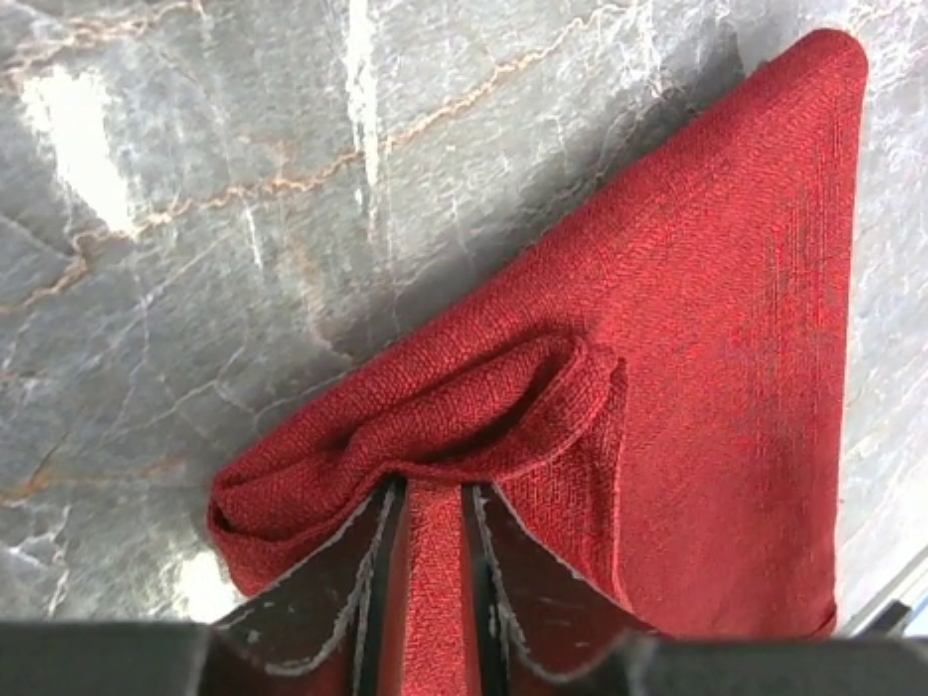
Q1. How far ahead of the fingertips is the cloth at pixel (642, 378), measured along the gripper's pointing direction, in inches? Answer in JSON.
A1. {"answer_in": 1.6}

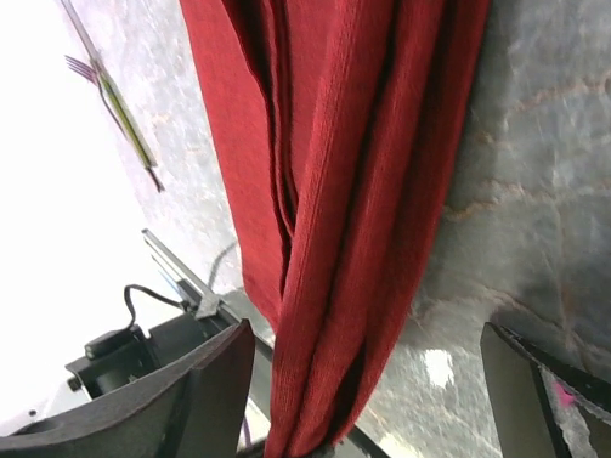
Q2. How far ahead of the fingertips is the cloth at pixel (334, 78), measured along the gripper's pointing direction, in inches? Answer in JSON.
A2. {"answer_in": 0.9}

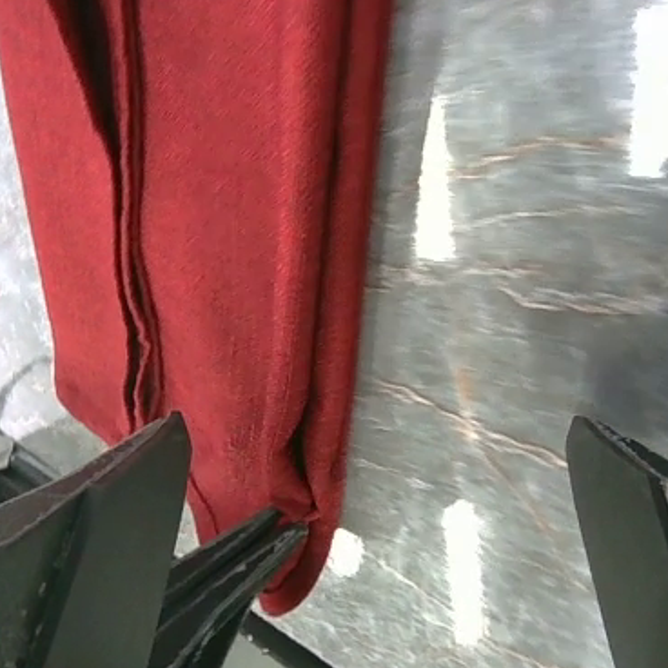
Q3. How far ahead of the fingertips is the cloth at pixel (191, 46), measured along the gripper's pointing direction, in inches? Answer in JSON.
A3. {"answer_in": 4.0}

